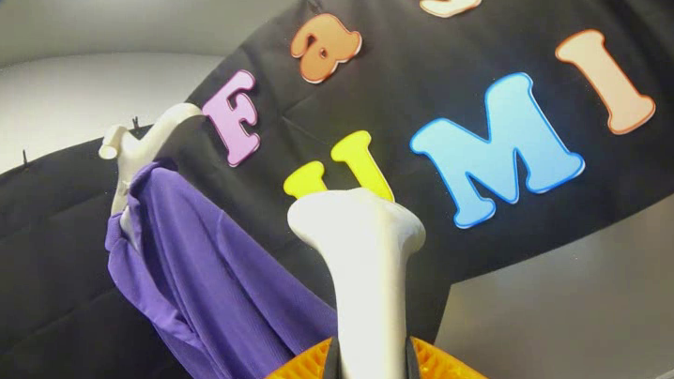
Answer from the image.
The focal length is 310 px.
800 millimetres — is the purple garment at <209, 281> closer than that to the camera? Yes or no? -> yes
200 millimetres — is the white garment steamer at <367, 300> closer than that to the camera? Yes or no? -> yes
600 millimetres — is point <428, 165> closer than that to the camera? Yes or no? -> no
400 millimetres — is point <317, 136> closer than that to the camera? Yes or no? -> no
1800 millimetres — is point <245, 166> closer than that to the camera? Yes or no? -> yes
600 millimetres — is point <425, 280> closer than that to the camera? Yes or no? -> no
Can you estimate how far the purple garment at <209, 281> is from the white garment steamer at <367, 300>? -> about 277 millimetres
